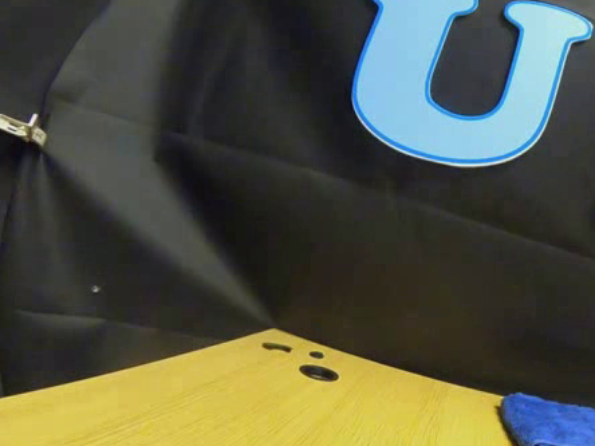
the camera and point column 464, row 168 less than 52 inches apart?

yes

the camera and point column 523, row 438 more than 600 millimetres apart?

no

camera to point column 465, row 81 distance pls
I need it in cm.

55.6 centimetres

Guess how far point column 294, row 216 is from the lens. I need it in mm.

661 millimetres

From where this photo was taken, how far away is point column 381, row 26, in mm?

599 millimetres

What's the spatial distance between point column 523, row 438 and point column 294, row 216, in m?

0.475 metres

